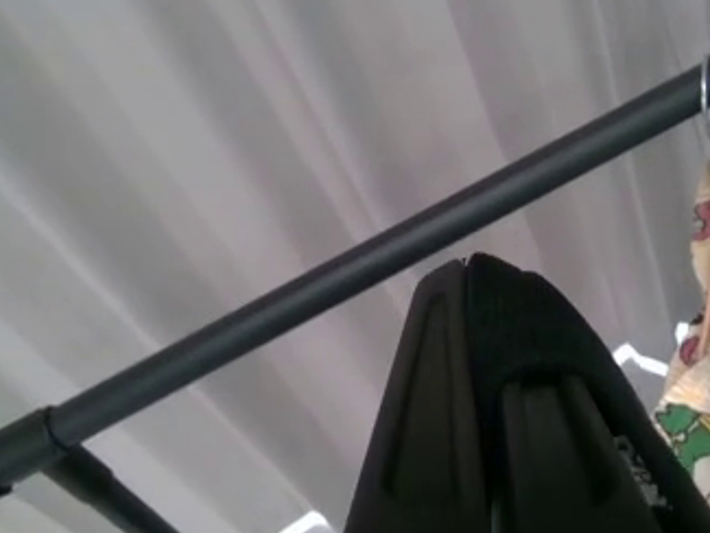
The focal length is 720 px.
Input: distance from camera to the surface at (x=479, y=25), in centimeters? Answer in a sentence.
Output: It's 108.8 cm away.
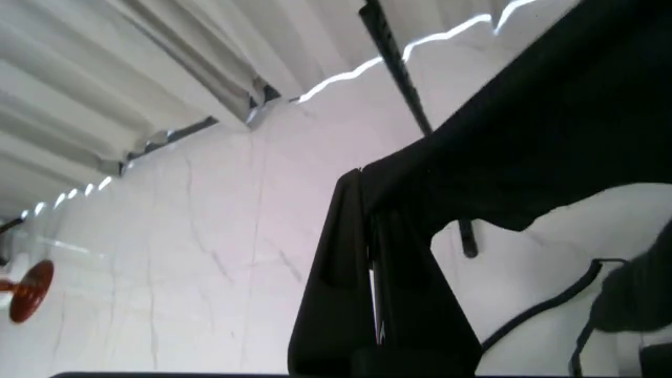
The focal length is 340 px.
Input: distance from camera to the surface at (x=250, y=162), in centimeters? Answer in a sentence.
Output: It's 165.9 cm away.
